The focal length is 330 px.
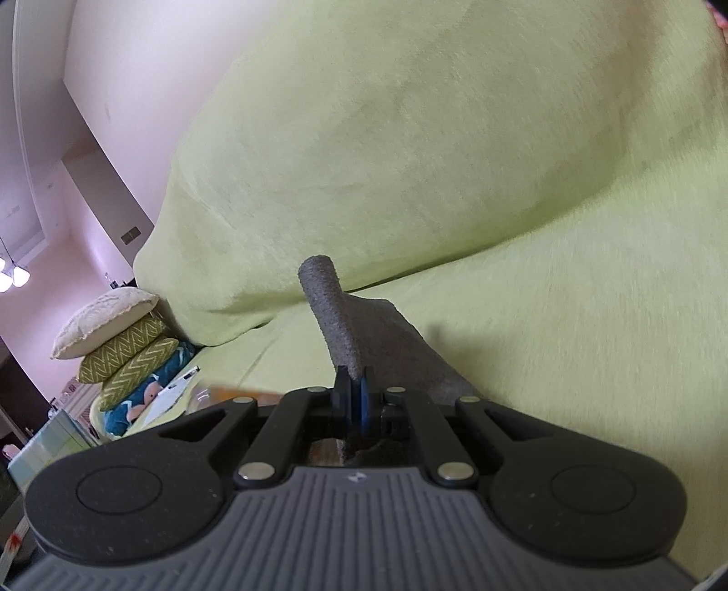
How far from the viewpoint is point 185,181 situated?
0.627 meters

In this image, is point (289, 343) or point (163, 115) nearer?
point (289, 343)

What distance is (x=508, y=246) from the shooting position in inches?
12.55

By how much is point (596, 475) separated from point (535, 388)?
139mm

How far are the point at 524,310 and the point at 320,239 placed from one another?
313mm

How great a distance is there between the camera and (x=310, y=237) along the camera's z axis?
19.26 inches

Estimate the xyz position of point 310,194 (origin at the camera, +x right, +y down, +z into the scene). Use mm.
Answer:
(-58, -126, 432)

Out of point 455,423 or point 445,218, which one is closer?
point 455,423

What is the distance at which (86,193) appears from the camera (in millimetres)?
1992

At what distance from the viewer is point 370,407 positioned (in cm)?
9.9

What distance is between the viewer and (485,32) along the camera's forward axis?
21.5 centimetres

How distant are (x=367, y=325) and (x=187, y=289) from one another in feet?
2.704

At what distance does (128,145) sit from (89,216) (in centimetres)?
154.0

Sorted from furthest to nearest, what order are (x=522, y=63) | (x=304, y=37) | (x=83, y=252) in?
(x=83, y=252) > (x=304, y=37) > (x=522, y=63)

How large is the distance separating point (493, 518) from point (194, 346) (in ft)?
3.981

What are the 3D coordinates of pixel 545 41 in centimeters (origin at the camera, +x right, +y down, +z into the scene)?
(16.1, -21.1, 19.4)

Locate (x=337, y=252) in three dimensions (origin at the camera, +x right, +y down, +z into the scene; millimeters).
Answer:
(-24, -53, 472)

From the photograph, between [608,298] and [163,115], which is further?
[163,115]

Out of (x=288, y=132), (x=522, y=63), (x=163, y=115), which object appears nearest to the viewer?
(x=522, y=63)

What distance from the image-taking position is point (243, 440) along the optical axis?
7.4 cm

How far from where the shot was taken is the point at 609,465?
0.046 metres

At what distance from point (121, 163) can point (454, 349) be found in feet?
5.618

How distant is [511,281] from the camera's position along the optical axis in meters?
0.270
